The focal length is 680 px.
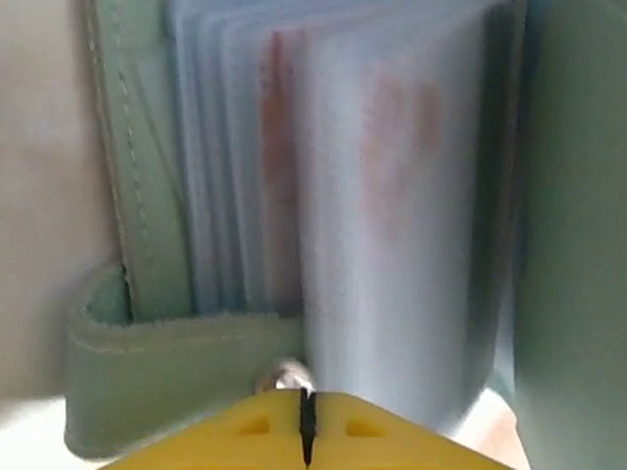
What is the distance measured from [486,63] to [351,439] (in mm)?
60

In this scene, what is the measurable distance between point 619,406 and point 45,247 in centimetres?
7.8

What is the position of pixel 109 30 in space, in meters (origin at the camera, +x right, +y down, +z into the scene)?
(-0.025, -0.025, 0.082)

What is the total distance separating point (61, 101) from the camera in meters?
0.08

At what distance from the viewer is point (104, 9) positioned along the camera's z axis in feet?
0.26

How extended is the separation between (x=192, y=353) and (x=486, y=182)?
0.06 meters

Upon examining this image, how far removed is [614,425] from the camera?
0.09m

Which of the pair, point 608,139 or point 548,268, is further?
point 548,268

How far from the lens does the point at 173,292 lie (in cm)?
10.0

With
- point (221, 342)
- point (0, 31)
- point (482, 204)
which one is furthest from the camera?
point (482, 204)

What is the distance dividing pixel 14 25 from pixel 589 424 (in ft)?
0.31

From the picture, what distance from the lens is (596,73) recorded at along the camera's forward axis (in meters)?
0.09

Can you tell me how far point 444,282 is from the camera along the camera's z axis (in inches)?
4.53

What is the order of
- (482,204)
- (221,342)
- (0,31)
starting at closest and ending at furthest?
(0,31) → (221,342) → (482,204)

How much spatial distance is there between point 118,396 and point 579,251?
68 mm

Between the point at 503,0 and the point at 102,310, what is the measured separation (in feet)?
0.25

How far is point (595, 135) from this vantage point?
92 millimetres

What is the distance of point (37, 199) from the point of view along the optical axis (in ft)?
0.28

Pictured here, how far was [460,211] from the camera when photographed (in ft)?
0.37

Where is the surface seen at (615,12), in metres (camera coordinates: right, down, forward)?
(0.038, -0.028, 0.084)

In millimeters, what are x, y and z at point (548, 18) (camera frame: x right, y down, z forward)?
(36, -33, 103)

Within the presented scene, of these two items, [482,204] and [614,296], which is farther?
[482,204]
